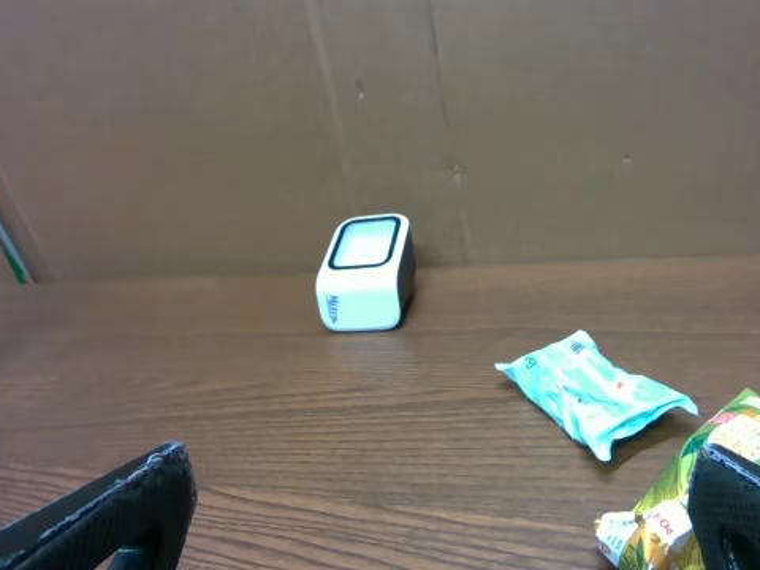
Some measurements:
Q1. After going 30 centimeters forward, am I still short of the teal packet located at column 604, row 402? Answer yes or no.
A1. no

Q2. Is the green packet located at column 645, row 535 within a radius of 15 centimeters around the gripper fingertips? Answer yes or no.
A2. no

Q3. Give the lateral move that would center the gripper on the teal packet located at column 604, row 402. Use centimeters. Use signs: + is right.
A3. 11.1

